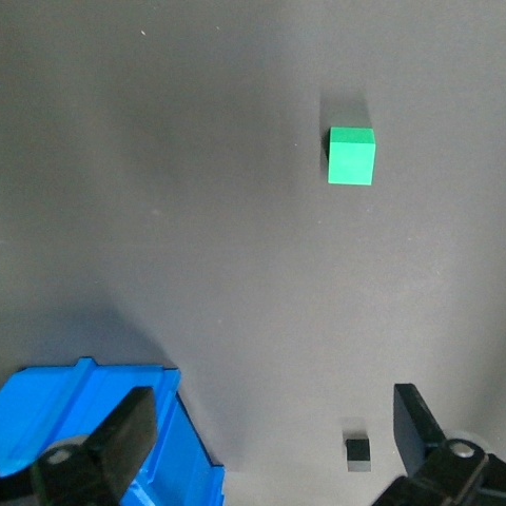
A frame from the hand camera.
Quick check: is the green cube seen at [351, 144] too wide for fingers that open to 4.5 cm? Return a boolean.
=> False
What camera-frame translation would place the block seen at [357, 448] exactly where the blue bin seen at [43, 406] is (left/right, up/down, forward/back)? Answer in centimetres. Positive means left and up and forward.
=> [40.3, 11.1, -12.9]
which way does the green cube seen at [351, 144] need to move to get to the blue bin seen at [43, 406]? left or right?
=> left
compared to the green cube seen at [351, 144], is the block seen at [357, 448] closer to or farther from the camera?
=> farther
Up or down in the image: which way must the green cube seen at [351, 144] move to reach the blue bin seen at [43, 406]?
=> down
